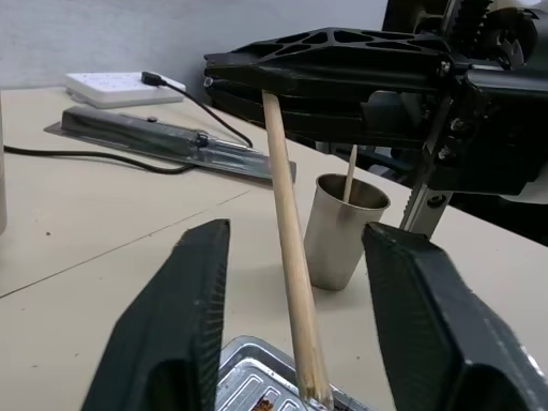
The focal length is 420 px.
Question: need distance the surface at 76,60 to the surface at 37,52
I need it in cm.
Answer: 6.3

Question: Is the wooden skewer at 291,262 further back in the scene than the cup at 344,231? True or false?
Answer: false

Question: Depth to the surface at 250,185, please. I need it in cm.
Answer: 50.6

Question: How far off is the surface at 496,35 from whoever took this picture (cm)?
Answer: 14.1

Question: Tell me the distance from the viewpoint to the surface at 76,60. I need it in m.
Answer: 0.681

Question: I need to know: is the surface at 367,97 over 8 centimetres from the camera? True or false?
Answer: true

